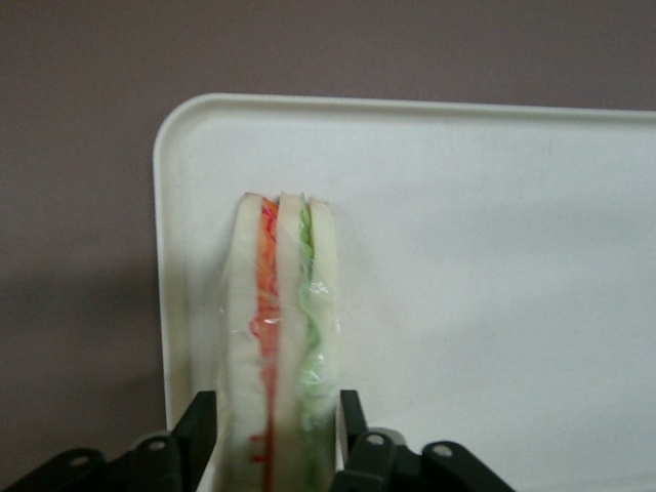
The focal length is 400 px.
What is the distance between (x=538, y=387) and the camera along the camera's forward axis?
0.866 ft

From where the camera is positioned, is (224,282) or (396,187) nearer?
(224,282)

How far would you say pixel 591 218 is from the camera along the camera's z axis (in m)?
0.264

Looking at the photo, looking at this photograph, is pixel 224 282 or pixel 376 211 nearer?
pixel 224 282

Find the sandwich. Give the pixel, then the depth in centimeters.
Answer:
[276,306], 16.2 centimeters

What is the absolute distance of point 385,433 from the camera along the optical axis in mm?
116

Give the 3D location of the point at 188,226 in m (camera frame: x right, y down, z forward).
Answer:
(-0.079, -0.014, 0.220)

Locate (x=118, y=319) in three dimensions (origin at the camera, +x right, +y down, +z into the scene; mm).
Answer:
(-117, 38, 218)

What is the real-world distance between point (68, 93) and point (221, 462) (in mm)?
197

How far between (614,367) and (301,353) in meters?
0.242

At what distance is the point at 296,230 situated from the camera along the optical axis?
0.574ft

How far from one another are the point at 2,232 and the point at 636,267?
0.387 meters

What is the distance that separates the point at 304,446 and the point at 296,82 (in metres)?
0.187

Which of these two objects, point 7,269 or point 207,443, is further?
point 7,269

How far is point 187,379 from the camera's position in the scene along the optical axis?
226 mm

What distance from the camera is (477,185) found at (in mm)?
248

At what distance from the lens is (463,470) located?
9.7cm

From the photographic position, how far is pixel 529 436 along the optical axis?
0.265 m

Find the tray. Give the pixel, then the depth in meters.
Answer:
(491,257), 0.252 meters
